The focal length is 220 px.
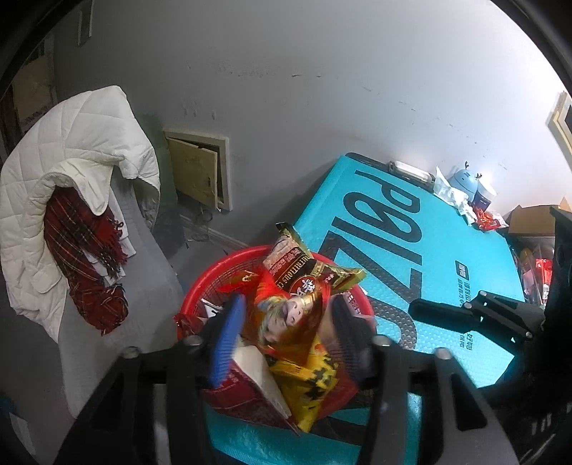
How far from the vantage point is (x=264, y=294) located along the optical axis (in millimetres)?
160

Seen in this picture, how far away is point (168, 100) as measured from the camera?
70.3cm

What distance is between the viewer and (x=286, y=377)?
0.12m

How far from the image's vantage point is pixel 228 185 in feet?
2.93

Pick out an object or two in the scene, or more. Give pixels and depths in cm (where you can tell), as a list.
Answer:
- teal mat [393,233]: 35.9 cm
- white quilted jacket [72,161]
- red plaid scarf [82,260]
- red cartoon-print packet [286,315]: 13.2 cm
- yellow packet [311,379]: 12.4 cm
- red mesh basket [200,286]

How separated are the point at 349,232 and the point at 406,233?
12.2 cm

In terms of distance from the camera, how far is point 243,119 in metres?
0.67

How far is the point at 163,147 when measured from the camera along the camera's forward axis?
79.3 centimetres

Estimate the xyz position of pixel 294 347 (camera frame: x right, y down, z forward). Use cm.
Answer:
(0.6, 6.9, 13.3)

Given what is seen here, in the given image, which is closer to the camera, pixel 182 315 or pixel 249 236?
pixel 182 315

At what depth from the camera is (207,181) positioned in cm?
88.4

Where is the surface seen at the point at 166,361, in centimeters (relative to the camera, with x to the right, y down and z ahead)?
(-4.4, 4.5, 6.5)

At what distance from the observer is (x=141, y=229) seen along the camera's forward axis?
1.552 feet

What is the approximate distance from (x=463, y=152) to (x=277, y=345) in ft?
2.21

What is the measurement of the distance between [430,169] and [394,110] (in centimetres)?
20.3

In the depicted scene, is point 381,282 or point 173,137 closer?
point 381,282

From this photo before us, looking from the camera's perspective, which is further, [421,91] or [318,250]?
[421,91]

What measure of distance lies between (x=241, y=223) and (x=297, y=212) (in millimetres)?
322
